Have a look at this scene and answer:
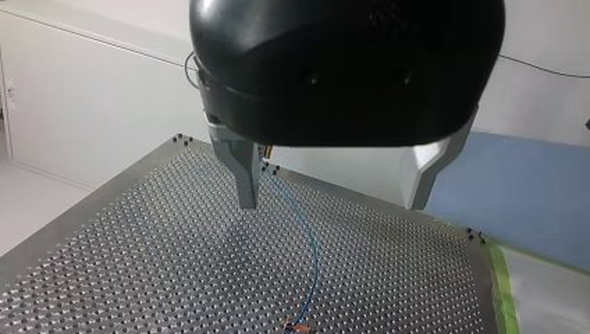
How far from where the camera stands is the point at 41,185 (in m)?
1.864

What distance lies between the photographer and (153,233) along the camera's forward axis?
0.760m

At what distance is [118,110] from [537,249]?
4.934ft

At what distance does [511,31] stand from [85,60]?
4.904ft

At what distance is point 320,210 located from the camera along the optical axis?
95.6 centimetres

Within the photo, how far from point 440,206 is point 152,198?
29.87 inches

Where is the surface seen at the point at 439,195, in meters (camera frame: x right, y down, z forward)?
(0.397, 0.044, 1.209)

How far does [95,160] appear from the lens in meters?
1.807

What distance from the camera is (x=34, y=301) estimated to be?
58.2cm

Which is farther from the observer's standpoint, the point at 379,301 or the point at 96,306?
the point at 379,301

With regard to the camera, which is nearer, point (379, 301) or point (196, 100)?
point (379, 301)

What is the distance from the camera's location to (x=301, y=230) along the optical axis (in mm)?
872

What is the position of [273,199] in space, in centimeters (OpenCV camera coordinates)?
(-5.9, 4.4, 94.9)

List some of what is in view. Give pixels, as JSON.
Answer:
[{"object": "cable", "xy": [315, 252]}]

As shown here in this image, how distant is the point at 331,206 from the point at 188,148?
0.390 m

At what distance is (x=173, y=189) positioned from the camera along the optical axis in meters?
0.888

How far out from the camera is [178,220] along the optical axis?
80.8cm

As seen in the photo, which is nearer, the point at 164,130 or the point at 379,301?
the point at 379,301
